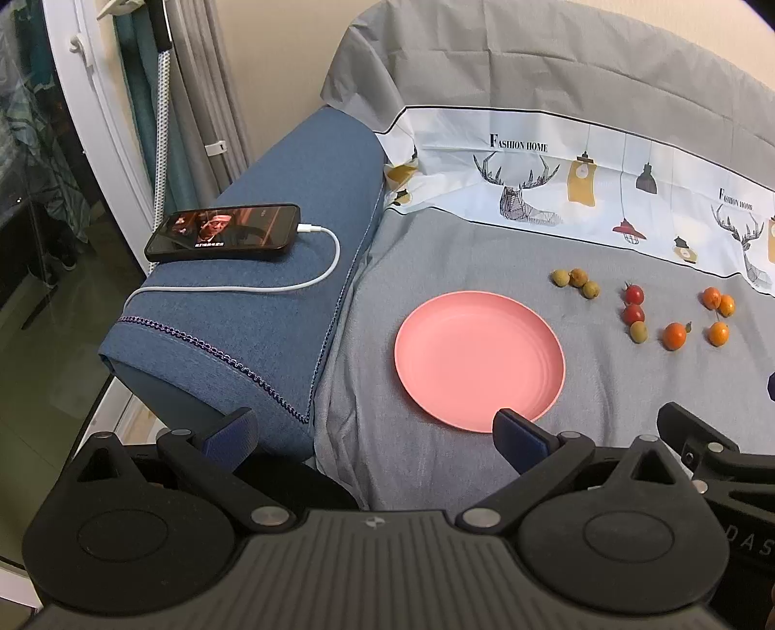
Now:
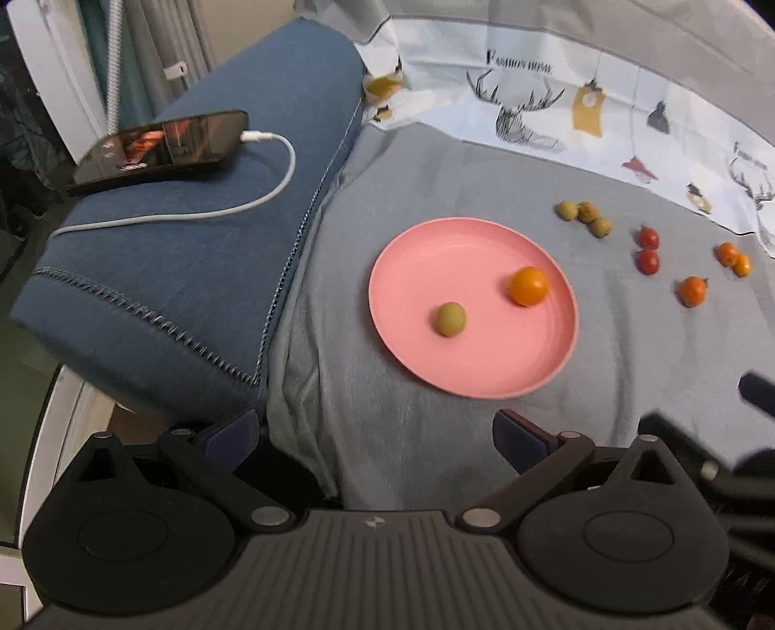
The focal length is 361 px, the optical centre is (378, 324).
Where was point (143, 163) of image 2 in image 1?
[216, 242]
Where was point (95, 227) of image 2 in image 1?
[181, 290]
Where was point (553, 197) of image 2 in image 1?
[548, 267]
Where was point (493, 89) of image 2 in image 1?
[497, 170]
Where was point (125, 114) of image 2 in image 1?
[170, 185]
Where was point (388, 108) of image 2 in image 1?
[406, 192]
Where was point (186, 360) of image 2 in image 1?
[260, 397]
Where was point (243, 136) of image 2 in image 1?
[298, 228]
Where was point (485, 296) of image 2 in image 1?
[488, 354]
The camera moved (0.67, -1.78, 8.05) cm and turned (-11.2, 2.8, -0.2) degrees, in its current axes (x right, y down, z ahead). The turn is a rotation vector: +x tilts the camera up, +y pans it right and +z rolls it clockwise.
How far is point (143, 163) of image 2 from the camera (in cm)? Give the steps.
In image 1: (216, 242)
Lens distortion: too large to triangulate
Depth ≈ 21.1 cm
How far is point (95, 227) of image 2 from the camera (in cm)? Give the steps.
In image 1: (181, 290)
Lens distortion: too large to triangulate
Depth ≈ 18.6 cm
